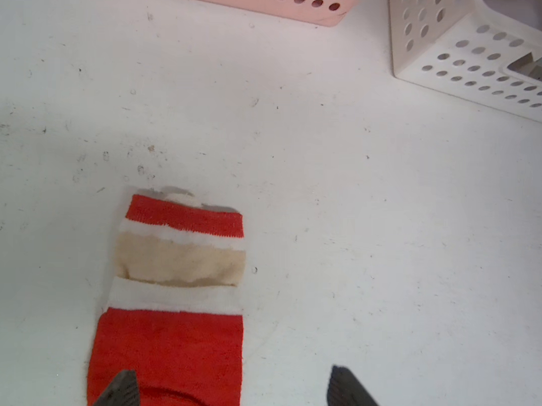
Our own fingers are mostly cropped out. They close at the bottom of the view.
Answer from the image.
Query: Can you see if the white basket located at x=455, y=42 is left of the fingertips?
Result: Nope
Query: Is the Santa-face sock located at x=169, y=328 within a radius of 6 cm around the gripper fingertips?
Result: Nope
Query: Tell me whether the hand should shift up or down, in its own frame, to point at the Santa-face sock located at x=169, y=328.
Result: down
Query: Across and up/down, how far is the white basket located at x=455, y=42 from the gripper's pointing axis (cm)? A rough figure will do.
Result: right by 16 / up by 7
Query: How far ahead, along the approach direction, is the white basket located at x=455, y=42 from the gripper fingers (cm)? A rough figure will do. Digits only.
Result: 20
